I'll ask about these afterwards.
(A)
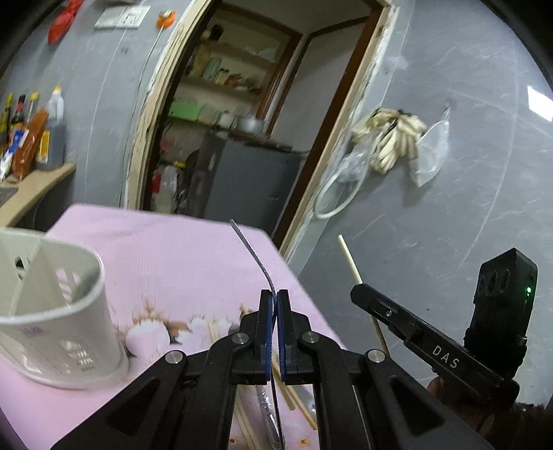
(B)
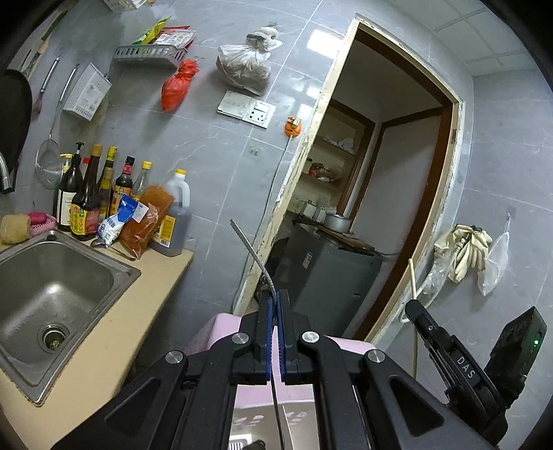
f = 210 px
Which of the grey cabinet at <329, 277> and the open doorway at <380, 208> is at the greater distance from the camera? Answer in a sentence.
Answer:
The more distant is the open doorway.
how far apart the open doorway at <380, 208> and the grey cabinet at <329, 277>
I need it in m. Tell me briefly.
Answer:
approx 0.763 meters
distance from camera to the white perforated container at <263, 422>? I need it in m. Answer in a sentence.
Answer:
I'd say 0.149 meters.
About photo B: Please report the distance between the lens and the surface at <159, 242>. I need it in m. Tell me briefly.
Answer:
Close to 0.571 meters.
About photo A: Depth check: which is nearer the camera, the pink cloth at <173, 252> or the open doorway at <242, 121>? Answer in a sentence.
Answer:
The nearer one is the pink cloth.
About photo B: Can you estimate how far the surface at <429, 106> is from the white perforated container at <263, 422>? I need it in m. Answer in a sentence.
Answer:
That's roughly 1.864 meters.
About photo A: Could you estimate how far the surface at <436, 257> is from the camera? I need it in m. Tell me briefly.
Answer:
Approximately 0.531 meters.
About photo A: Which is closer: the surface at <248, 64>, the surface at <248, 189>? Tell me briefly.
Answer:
The surface at <248, 189>.
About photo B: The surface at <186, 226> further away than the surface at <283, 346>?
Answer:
yes
